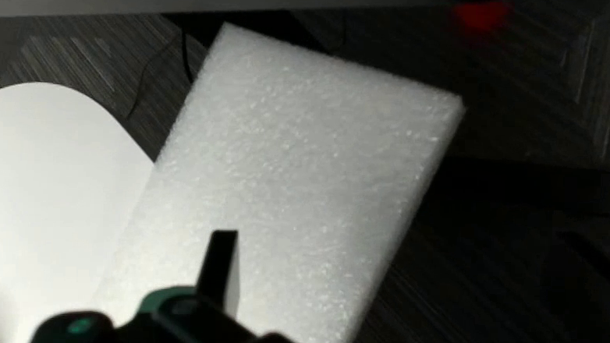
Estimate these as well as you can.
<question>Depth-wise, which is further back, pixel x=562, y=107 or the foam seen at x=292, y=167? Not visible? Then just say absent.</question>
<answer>pixel x=562, y=107</answer>
